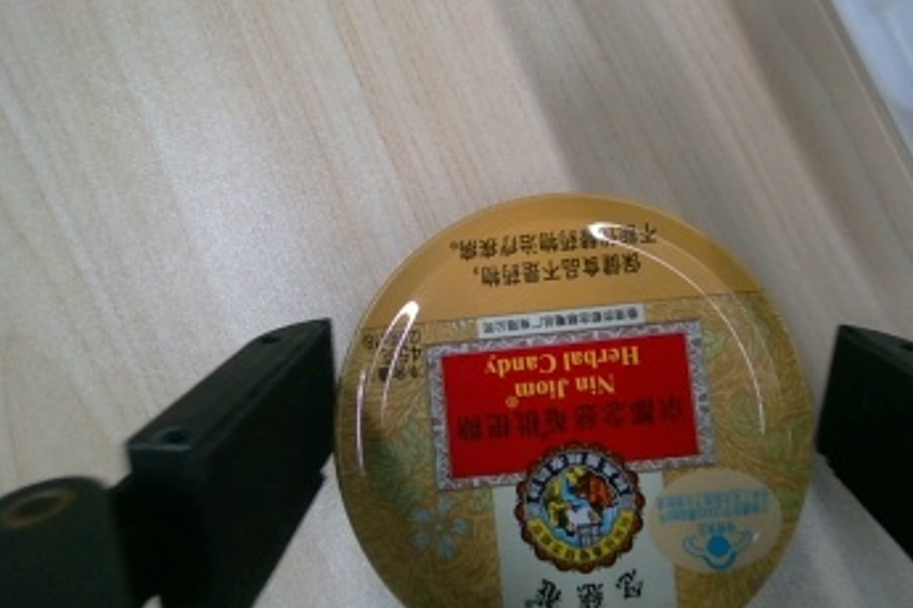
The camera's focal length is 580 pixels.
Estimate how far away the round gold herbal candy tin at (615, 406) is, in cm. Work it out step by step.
Physical size ≈ 6.9 cm
Edge pixels: (340, 403), (808, 409)
Size in pixels = √((808 - 340)² + (409 - 403)²) = 468 px
Distance = focal length · physical size / size in pixels = 580 · 6.9 / 468 = 8.6 cm
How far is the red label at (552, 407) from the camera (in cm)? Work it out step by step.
Physical size ≈ 3.6 cm
Edge pixels: (448, 417), (690, 394)
Size in pixels = √((690 - 448)² + (417 - 394)²) = 243 px
Distance = focal length · physical size / size in pixels = 580 · 3.6 / 243 = 8.6 cm
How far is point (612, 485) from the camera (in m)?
0.083
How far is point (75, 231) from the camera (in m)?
0.110
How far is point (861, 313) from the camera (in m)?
0.109
